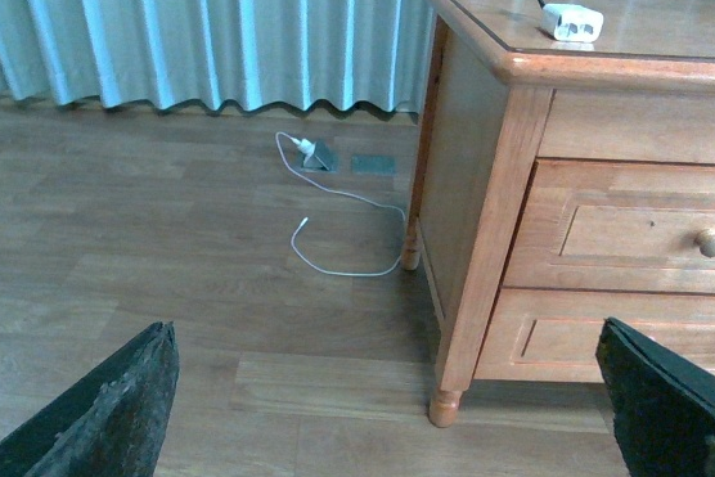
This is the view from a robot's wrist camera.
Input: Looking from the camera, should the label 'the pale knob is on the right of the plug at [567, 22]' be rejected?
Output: no
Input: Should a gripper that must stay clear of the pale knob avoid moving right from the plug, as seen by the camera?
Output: yes
